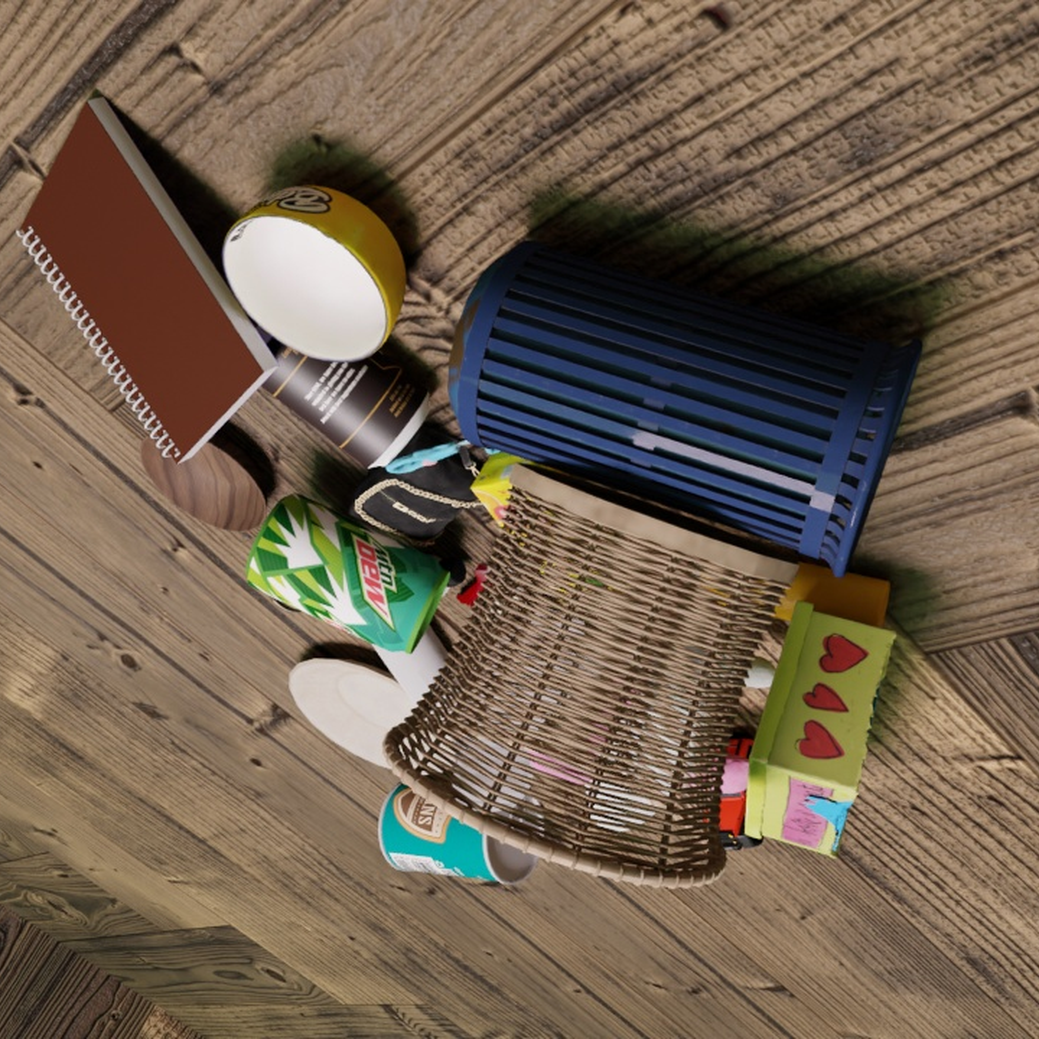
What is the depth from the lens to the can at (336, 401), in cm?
93.6
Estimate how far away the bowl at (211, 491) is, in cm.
112.2
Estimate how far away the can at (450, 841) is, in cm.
139.0
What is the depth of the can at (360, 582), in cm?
105.0
